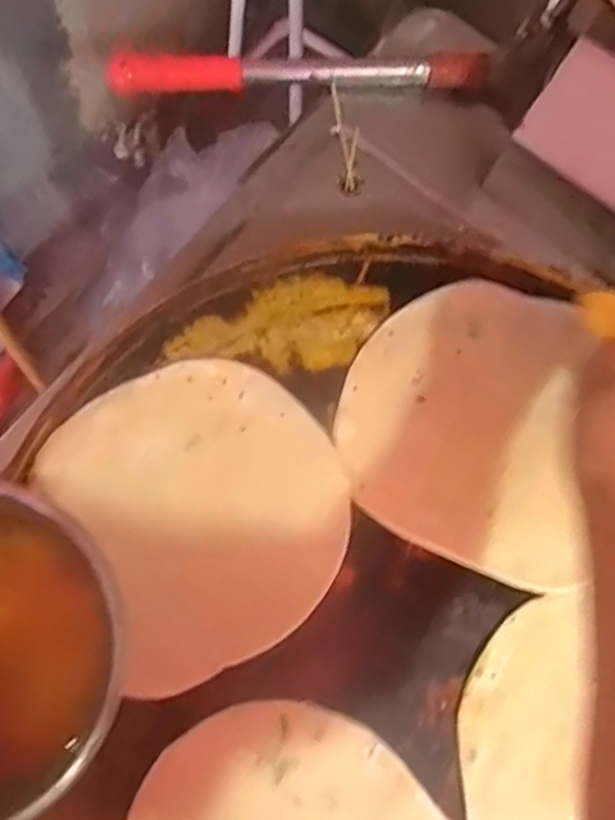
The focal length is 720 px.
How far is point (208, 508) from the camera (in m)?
0.503
